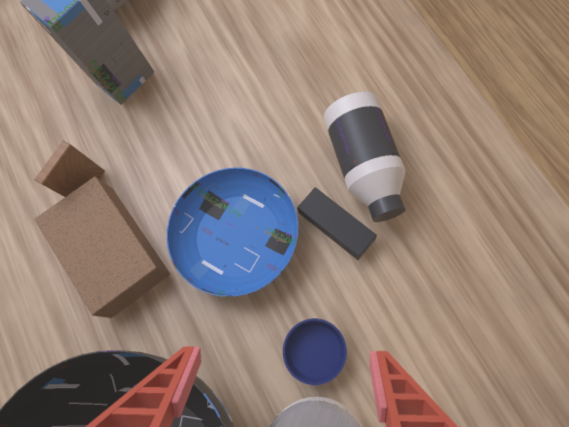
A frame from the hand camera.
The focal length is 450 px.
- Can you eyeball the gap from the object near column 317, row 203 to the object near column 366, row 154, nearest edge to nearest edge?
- 7 millimetres.
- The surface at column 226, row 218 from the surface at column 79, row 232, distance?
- 128 millimetres.
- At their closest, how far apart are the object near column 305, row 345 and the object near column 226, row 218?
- 41 millimetres.
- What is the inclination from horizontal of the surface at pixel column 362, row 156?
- 21°.
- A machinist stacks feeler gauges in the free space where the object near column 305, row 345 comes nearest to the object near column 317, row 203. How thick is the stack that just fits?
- 61 millimetres.
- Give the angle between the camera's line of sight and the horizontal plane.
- 71°.
